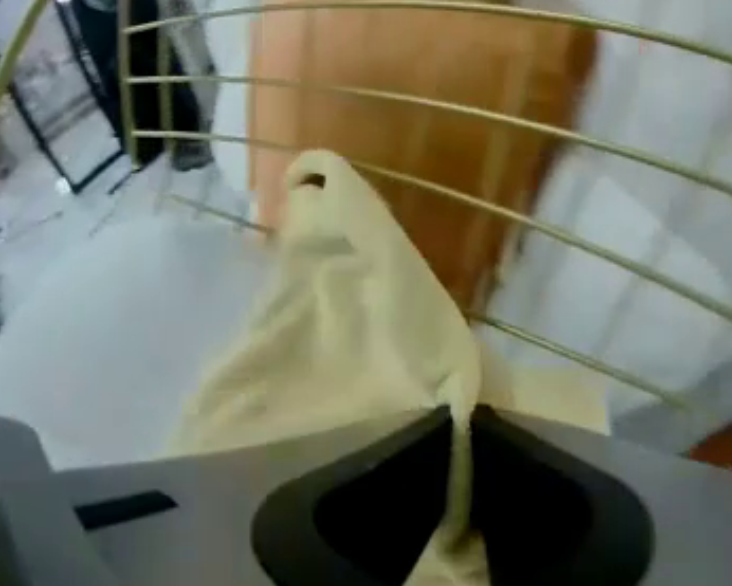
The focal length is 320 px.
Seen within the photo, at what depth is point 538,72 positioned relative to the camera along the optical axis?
19.1 cm

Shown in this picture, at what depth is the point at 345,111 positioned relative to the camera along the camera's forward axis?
0.28 metres

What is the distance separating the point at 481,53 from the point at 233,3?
0.42 metres

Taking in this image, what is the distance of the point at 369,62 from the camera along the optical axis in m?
0.25

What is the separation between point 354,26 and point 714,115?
303 millimetres

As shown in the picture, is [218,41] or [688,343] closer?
[688,343]

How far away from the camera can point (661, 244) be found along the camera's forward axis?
0.596ft

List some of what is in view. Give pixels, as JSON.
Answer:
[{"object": "cloth", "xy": [333, 331]}]

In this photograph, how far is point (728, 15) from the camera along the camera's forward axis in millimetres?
63

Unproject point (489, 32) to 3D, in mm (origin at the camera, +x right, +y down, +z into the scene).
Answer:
(86, -209, 193)

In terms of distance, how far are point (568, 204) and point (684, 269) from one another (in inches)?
4.86

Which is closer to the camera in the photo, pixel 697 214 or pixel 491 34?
pixel 697 214

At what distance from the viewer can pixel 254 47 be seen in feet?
1.01

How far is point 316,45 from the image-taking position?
263 mm

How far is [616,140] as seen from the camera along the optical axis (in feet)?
0.59

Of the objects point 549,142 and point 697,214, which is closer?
point 697,214

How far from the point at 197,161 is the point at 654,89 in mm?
1466

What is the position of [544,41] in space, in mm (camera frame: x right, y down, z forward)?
(126, -197, 175)
